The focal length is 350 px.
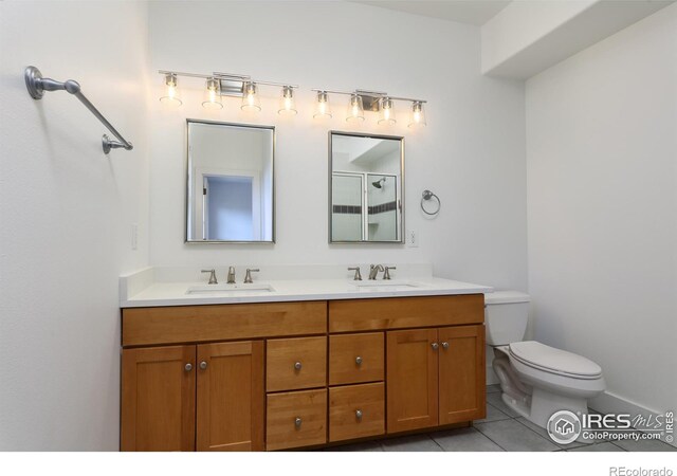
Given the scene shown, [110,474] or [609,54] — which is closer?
[110,474]

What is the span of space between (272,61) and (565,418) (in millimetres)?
2624

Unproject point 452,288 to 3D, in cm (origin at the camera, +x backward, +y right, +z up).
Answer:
(-186, 60, -27)

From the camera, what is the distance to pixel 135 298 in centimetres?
147

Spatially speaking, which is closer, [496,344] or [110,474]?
[110,474]

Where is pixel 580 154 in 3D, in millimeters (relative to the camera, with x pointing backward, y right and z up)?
(-2279, 1568, 539)

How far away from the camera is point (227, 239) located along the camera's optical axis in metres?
2.07

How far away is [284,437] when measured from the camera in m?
1.59

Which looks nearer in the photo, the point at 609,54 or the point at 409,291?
the point at 409,291

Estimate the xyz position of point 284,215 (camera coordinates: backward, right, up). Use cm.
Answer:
(-218, -34, 14)

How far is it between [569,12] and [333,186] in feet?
5.31

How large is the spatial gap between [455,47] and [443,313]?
6.27 ft

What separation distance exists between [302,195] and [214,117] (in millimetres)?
684

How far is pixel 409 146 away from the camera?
242cm

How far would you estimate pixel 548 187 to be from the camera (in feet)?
8.23

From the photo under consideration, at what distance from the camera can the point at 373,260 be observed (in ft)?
7.63

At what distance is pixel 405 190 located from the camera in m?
2.39

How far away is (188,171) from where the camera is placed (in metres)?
2.03

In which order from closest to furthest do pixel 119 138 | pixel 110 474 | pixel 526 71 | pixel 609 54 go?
pixel 110 474 < pixel 119 138 < pixel 609 54 < pixel 526 71

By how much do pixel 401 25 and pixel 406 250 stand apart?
153 cm

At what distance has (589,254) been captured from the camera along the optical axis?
7.27 ft

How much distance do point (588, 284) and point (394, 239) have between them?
125cm

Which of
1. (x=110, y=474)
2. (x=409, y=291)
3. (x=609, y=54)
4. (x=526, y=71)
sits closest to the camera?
(x=110, y=474)
